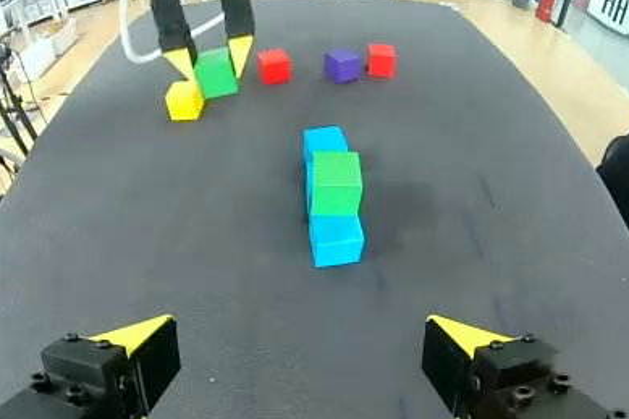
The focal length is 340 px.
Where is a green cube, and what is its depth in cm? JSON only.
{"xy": [337, 196], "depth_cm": 20.6}
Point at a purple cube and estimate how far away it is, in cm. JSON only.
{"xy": [343, 67], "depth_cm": 36.4}
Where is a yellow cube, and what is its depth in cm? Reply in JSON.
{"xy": [185, 101], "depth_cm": 31.7}
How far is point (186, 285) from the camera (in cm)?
21.9
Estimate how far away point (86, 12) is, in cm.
310.4
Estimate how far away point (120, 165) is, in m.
0.293
